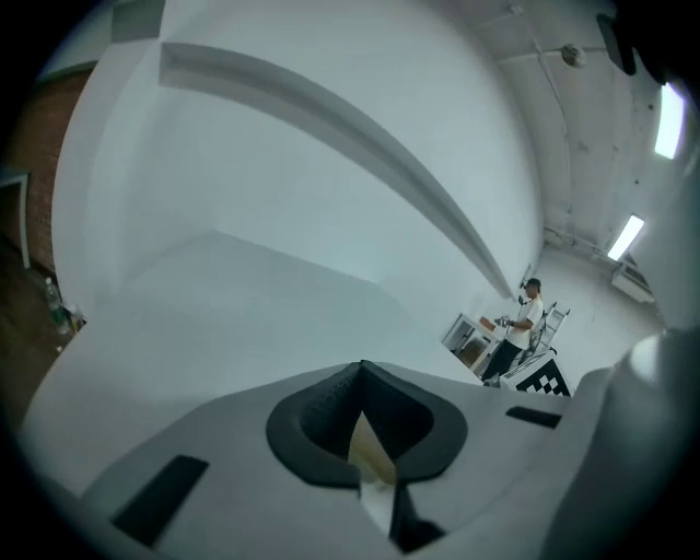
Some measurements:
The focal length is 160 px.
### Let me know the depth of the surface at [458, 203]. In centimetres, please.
98.5 cm

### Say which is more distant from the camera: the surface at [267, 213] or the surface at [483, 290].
The surface at [483, 290]

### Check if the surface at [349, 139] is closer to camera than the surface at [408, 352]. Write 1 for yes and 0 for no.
0

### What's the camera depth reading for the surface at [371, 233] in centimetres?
100.6 cm

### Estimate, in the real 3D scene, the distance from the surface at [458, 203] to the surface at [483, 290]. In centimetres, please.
167.5 cm

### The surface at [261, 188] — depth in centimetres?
67.5 cm

